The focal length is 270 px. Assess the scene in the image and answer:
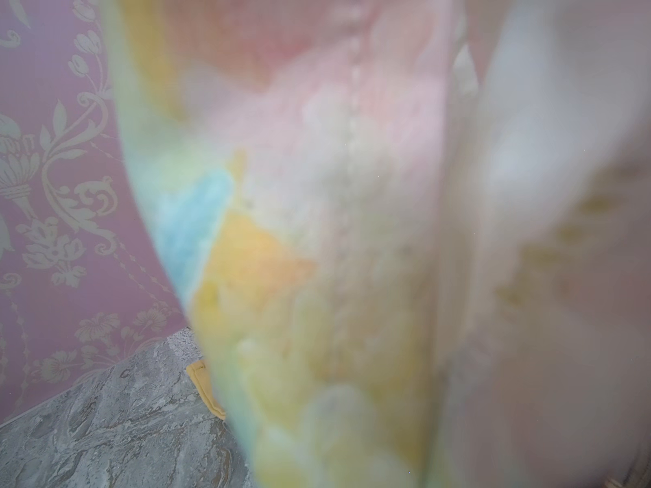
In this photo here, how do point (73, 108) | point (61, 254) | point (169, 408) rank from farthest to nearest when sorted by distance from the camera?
point (61, 254) → point (73, 108) → point (169, 408)

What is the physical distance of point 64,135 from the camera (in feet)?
1.216

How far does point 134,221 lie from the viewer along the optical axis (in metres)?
0.440

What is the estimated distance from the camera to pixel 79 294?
42.7 cm

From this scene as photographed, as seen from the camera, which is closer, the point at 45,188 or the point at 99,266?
the point at 45,188

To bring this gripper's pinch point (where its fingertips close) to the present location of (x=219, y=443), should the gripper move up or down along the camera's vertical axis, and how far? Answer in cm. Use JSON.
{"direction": "down", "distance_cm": 14.0}

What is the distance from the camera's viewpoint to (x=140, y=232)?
0.449m

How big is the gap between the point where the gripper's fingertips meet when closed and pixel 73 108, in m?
0.470

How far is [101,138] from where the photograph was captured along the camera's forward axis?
392 mm

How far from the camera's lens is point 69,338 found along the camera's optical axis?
0.436 meters

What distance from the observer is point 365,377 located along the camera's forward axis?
157 mm

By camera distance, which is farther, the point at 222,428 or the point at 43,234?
the point at 43,234

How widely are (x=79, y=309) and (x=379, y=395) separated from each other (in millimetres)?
473

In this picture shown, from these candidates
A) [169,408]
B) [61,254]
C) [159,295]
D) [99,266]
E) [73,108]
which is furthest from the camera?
[159,295]

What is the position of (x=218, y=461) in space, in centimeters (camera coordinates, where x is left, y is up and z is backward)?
(10.0, -19.4, -27.7)

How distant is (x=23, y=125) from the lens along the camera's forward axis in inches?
13.80

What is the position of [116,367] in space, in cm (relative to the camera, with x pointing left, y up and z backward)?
(28.3, -15.8, -40.6)

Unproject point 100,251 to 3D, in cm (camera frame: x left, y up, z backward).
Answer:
(32.2, -0.9, -42.7)

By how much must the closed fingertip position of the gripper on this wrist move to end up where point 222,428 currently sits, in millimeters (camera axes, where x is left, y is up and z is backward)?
(114, -133, -208)

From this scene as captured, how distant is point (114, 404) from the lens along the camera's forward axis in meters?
0.354

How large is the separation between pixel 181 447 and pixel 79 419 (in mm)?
144

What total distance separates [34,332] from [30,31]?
13.73 inches

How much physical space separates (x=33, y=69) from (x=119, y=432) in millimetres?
395

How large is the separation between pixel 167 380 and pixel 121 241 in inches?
8.16

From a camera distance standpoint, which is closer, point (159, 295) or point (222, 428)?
point (222, 428)

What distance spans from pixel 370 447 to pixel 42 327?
0.531m
